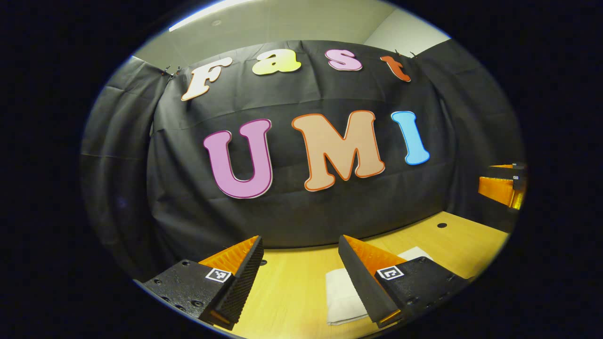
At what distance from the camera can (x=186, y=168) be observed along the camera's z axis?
18.62 inches

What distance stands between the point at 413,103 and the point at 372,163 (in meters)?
0.415

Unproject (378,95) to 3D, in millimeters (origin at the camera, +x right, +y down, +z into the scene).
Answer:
(316, -356, 486)

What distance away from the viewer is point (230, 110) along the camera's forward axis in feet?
1.502

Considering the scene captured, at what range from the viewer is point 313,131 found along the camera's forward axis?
0.487m

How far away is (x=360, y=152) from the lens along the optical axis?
1.656 ft

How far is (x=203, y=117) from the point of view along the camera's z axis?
0.451 meters

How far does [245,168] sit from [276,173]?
0.368ft

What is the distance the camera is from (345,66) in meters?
0.466

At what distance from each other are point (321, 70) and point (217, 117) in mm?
447

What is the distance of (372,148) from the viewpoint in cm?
50.4

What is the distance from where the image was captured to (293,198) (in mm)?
527

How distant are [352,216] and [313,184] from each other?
225 mm

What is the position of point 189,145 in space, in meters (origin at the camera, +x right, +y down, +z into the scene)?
(-0.431, -0.118, 0.459)
